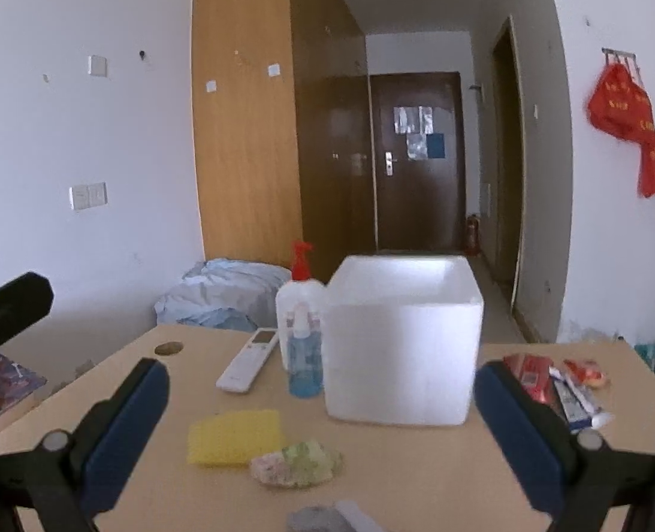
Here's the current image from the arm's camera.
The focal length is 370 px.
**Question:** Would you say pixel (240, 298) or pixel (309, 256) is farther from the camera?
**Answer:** pixel (309, 256)

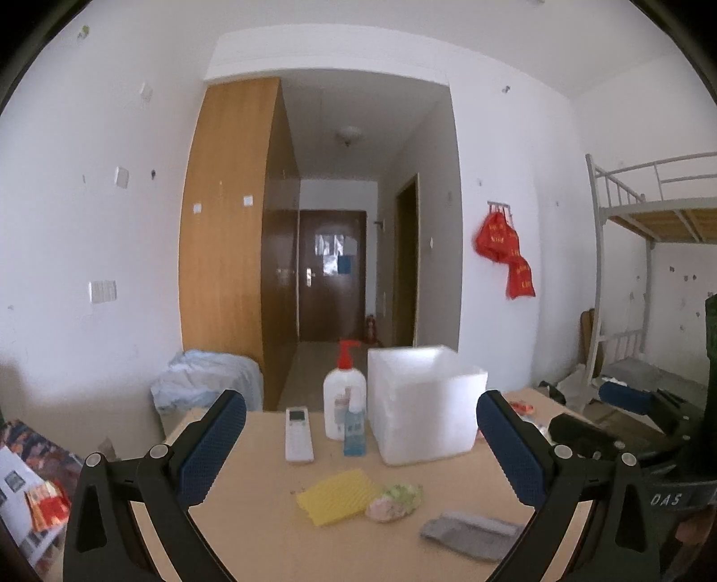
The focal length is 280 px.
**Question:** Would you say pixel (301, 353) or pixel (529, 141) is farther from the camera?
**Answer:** pixel (301, 353)

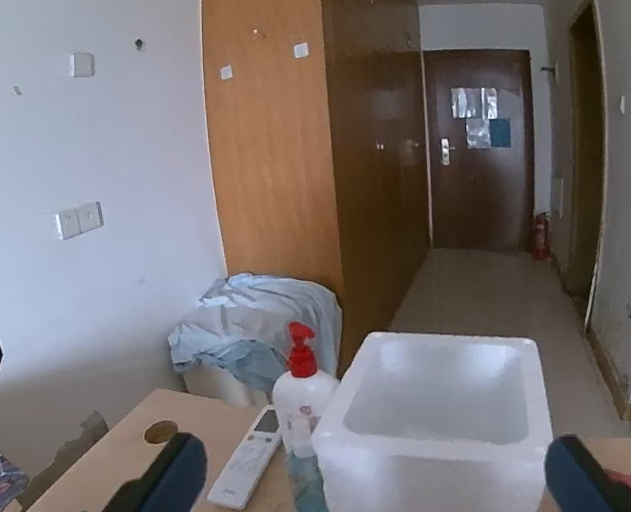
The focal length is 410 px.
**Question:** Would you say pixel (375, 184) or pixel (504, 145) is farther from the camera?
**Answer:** pixel (504, 145)

